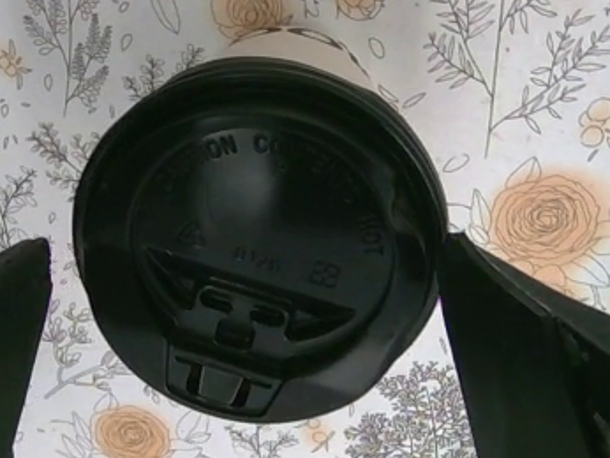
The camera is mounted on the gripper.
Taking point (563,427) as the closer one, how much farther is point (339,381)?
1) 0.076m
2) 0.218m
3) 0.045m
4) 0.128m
1
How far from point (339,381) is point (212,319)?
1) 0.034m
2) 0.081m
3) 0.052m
1
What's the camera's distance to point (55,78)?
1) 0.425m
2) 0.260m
2
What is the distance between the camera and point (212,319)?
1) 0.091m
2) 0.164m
2
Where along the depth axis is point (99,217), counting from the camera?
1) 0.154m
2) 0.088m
1
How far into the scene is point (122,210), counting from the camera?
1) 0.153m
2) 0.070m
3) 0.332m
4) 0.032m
1
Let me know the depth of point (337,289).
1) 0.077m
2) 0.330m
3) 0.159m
3
